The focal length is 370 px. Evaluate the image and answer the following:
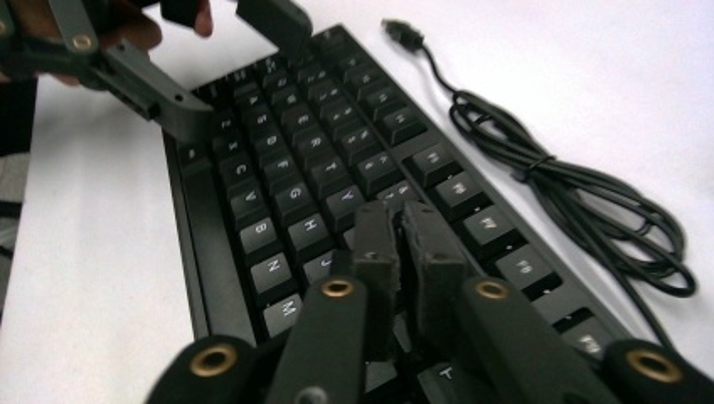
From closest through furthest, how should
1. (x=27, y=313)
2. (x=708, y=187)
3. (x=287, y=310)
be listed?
(x=287, y=310) < (x=708, y=187) < (x=27, y=313)

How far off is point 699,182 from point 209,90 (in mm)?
249

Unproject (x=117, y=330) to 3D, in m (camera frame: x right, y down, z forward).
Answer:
(-0.103, 0.056, 0.157)

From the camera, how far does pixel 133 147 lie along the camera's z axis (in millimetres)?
229

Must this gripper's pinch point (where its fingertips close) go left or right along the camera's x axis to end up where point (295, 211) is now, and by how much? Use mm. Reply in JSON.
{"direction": "left", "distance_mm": 35}

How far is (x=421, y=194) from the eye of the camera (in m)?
0.149

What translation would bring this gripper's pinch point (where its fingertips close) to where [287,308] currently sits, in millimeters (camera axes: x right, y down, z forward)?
(-33, 31, 18)

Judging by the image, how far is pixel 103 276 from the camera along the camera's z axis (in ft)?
0.574

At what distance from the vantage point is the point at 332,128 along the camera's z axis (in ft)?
0.586

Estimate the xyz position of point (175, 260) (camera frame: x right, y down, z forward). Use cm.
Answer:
(-8.5, 2.7, 17.3)

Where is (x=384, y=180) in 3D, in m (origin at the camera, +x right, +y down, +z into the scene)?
(0.012, -0.009, 0.156)

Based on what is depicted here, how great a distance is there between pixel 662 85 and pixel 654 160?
0.055 meters

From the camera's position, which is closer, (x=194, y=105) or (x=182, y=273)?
(x=194, y=105)

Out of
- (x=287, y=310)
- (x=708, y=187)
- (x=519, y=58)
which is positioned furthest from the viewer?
(x=519, y=58)

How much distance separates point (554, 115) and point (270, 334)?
6.75 inches

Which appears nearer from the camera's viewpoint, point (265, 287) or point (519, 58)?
point (265, 287)

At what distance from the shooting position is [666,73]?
0.192 meters

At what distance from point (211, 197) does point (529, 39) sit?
0.687 ft

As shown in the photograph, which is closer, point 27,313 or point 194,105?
point 194,105

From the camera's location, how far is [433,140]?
0.166 m

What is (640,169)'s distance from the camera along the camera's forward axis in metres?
0.161

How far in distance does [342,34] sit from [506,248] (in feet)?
0.558

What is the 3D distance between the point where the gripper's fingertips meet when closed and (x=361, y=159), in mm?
62

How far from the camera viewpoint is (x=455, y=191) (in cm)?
14.3

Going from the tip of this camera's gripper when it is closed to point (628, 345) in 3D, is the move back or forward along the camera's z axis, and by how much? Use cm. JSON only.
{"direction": "back", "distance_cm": 5.7}

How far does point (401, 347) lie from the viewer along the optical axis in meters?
0.115

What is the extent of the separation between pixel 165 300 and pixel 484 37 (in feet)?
0.774
